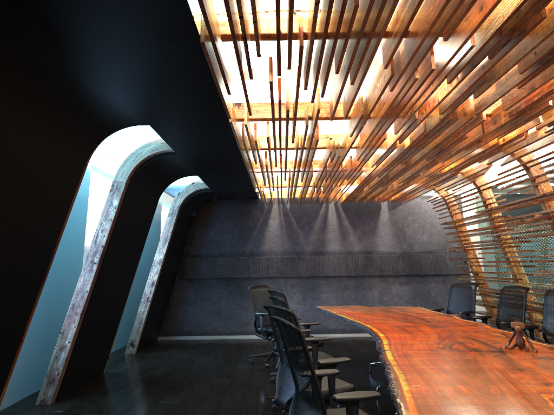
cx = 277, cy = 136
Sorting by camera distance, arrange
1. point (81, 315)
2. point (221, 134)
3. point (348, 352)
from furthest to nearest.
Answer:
1. point (348, 352)
2. point (81, 315)
3. point (221, 134)

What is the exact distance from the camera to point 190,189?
961cm

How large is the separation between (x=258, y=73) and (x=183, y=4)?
7.72ft

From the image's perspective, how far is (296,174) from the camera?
782 centimetres

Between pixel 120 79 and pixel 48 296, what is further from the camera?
pixel 48 296

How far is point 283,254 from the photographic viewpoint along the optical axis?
1086cm

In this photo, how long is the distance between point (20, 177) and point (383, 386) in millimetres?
4698

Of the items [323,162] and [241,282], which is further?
[241,282]

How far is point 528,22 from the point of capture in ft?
9.11

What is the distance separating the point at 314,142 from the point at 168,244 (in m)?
4.93

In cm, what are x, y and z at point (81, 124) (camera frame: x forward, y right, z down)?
(450, -185, -11)

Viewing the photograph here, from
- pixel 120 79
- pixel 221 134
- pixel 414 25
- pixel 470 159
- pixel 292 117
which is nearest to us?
pixel 414 25

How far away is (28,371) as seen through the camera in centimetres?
604

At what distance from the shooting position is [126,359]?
832 cm

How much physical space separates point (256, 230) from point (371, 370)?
4.54m

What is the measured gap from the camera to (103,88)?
4032mm

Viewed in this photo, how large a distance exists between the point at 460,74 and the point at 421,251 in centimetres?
809

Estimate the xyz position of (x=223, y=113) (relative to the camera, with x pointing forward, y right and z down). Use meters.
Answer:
(4.73, -0.54, -0.23)

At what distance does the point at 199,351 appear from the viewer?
8951 mm

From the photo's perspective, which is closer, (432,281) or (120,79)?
(120,79)

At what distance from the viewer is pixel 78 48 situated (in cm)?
330

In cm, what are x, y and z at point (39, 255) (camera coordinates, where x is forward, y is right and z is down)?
(450, -225, 113)

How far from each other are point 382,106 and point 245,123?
133cm
